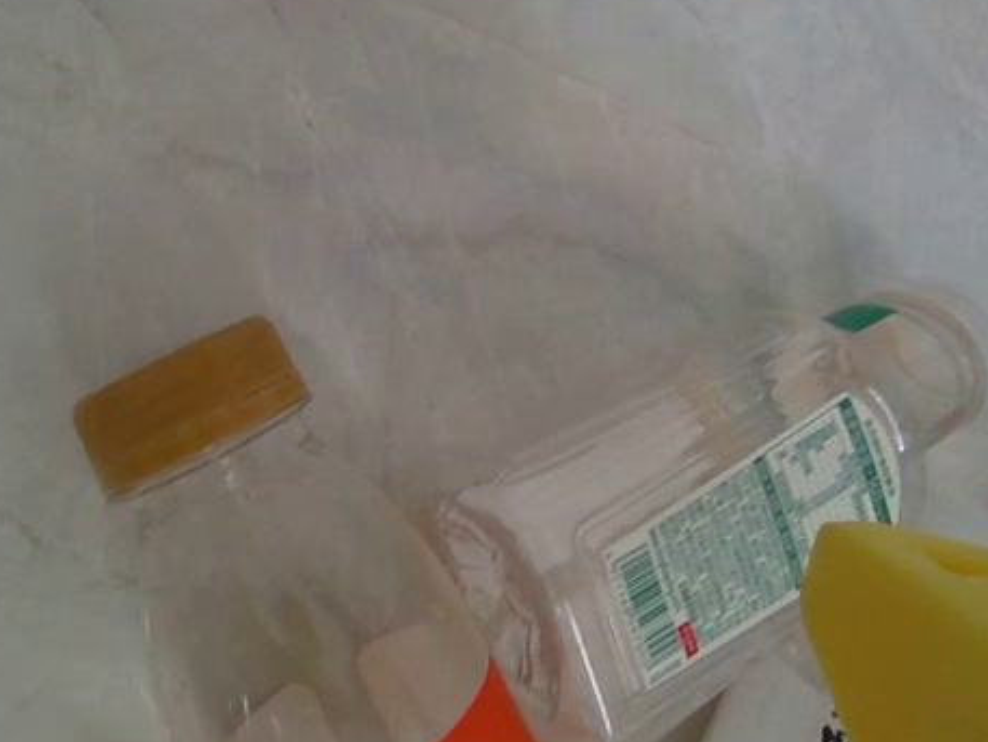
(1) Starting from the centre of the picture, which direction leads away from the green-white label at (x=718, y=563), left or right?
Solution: left
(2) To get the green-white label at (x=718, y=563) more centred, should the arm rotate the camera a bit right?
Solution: yes
